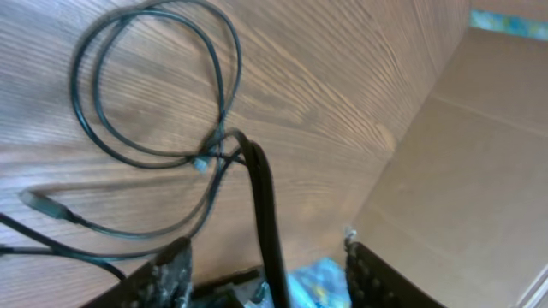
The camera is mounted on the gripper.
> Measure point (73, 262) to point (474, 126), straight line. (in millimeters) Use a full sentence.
The distance from point (73, 262) to point (474, 126) is 889mm.
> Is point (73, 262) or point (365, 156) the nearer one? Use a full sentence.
From the camera's viewpoint, the closer of point (73, 262) and point (365, 156) is point (73, 262).
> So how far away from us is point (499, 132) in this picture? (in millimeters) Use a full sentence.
The range from the camera to point (499, 132) is 707mm.
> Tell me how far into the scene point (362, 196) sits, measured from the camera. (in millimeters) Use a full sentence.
Relative to the camera, point (362, 196) sits at a depth of 837mm.
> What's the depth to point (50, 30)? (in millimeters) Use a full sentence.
The distance from the camera to point (50, 30) is 176mm.
